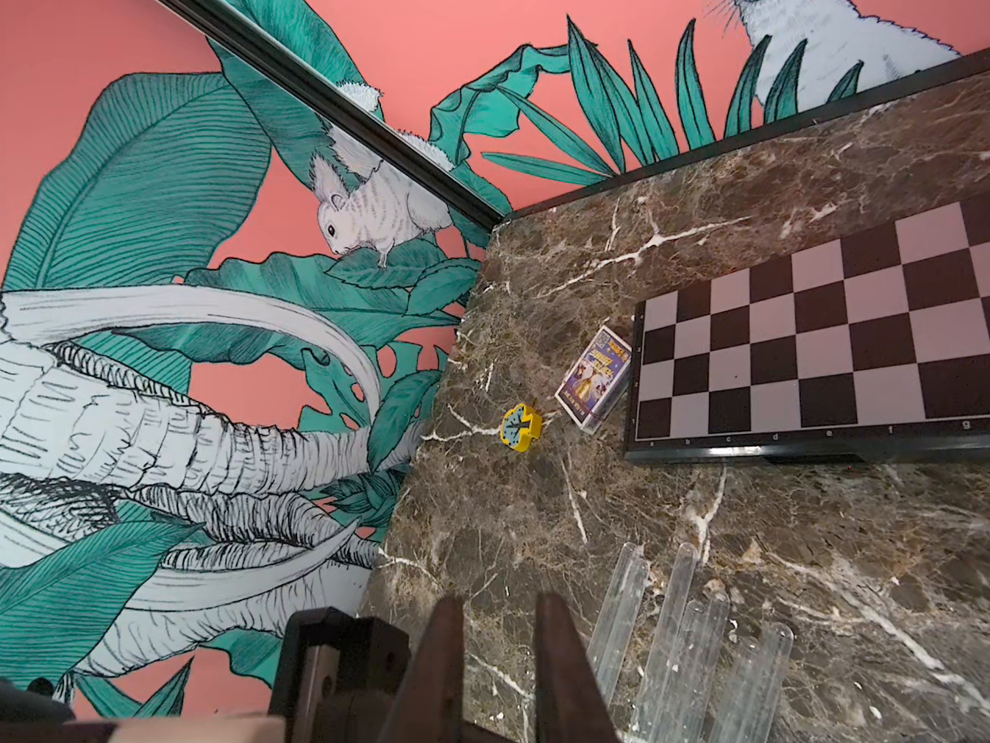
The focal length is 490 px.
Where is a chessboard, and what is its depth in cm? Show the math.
Location: (938, 332)
Endpoints: (890, 222), (895, 455)
Span in pixels = √((895 - 890)² + (455 - 222)²) = 233 px
Real span ≈ 14.4 cm
Depth = focal length · real span / span in pixels = 490 · 14.4 / 233 = 30.3 cm
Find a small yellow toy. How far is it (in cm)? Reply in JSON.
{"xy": [522, 424], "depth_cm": 55.9}
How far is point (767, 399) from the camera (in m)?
0.346
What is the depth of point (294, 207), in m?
0.706
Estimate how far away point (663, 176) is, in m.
0.561
